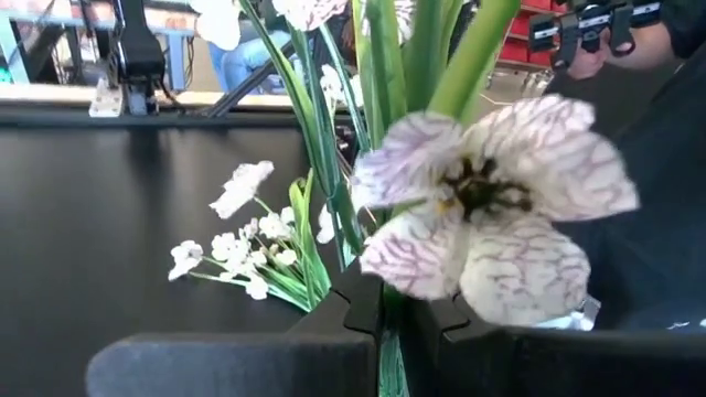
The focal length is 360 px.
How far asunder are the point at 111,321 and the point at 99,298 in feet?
0.12

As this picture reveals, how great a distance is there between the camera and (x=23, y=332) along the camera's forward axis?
13.41 inches

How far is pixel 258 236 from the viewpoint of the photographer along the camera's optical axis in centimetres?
48.8

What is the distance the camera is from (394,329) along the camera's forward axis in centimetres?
8.9

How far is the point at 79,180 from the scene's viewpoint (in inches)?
21.06

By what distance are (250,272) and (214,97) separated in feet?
1.86

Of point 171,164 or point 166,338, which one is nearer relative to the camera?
point 166,338

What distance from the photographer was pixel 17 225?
445 millimetres

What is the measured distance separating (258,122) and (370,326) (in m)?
0.79

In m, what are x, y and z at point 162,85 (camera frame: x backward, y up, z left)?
(-0.714, 0.234, 0.387)

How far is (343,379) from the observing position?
36 millimetres

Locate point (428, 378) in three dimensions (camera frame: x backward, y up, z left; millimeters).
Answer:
(-65, -32, -13)

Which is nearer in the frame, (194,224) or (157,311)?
(157,311)

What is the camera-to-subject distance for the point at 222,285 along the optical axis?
16.68 inches

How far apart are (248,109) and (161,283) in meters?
0.51

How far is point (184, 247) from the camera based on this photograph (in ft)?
1.51

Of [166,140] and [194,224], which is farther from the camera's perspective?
[166,140]

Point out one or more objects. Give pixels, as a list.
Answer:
- veined white blossom (485, 210)
